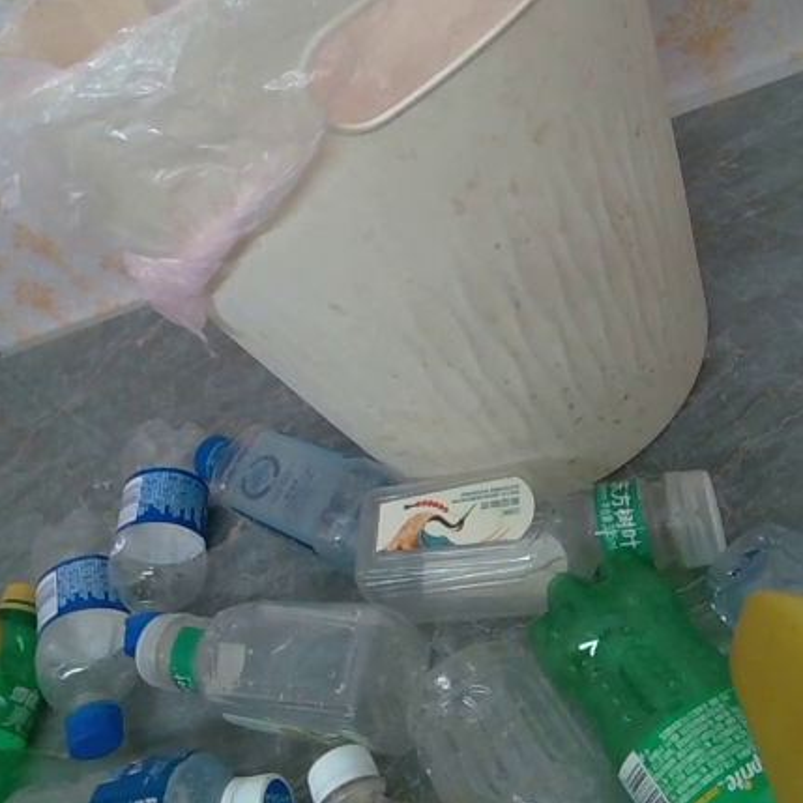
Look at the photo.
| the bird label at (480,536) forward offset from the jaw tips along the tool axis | 19 centimeters. |
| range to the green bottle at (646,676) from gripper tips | 21 centimeters. |
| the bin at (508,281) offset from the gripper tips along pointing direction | 18 centimeters. |
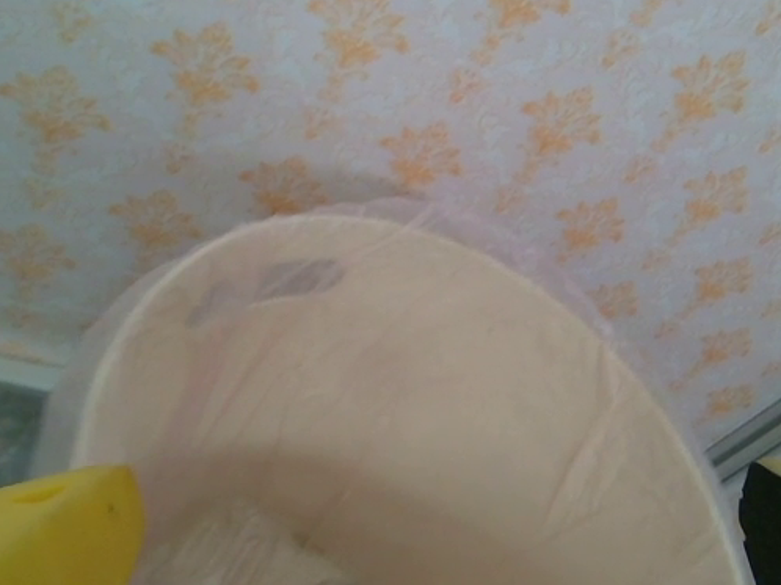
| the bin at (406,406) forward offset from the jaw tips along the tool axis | 24 centimeters. |
